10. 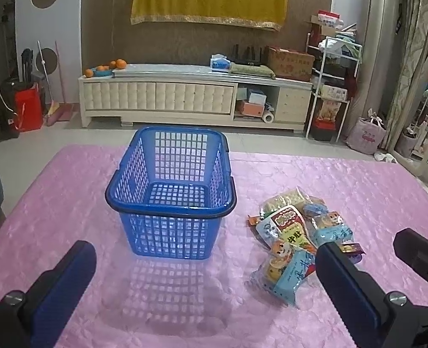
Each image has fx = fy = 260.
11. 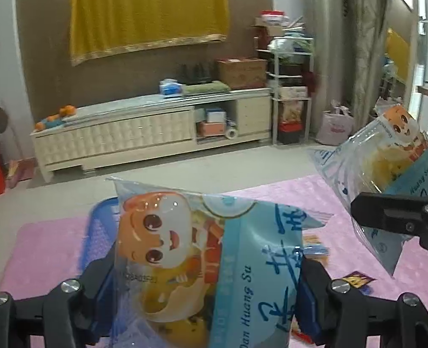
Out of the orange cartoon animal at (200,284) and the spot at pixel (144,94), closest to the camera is the orange cartoon animal at (200,284).
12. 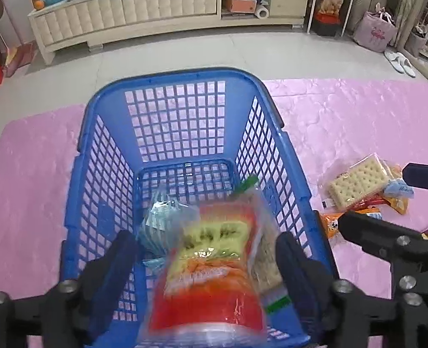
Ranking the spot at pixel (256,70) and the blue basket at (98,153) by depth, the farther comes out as the spot at pixel (256,70).
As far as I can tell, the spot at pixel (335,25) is 136.6 cm from the camera.
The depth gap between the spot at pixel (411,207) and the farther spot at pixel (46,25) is 73.9 cm.
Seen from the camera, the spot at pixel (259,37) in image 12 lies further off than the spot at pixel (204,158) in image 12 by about 102.3 cm.
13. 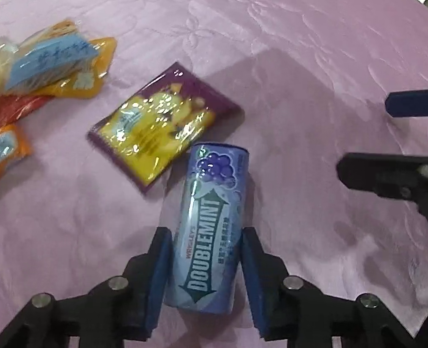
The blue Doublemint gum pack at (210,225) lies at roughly 9.0 cm from the camera.
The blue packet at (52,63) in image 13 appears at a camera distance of 12.3 cm.
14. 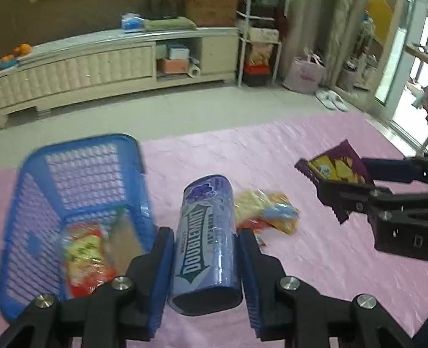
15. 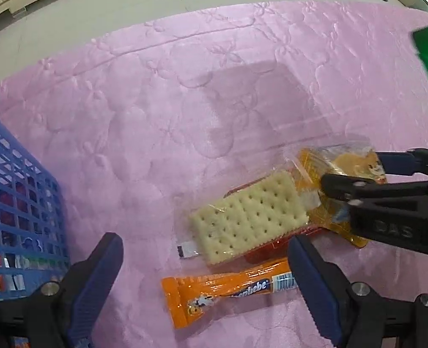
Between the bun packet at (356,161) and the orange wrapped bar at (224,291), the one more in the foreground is the orange wrapped bar.
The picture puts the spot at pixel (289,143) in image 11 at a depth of 189.6 cm.
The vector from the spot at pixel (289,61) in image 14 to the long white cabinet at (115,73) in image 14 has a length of 121.0 cm.
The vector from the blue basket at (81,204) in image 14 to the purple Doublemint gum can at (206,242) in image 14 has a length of 36.0 cm.
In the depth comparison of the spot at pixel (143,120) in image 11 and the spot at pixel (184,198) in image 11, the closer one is the spot at pixel (184,198) in image 11.
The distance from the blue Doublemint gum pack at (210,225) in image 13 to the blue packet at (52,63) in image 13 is 13.2 cm.
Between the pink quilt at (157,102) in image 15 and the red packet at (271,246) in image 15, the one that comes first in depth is the red packet.
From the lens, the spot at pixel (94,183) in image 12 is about 20.7 cm away.
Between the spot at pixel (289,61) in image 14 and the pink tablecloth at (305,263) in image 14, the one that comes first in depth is the pink tablecloth at (305,263) in image 14.
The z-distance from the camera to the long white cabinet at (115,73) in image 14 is 138.7 cm.
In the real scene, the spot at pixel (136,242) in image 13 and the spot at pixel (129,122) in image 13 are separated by 5.8 cm, point to point.
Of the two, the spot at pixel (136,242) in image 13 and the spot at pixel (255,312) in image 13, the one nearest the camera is the spot at pixel (255,312) in image 13.
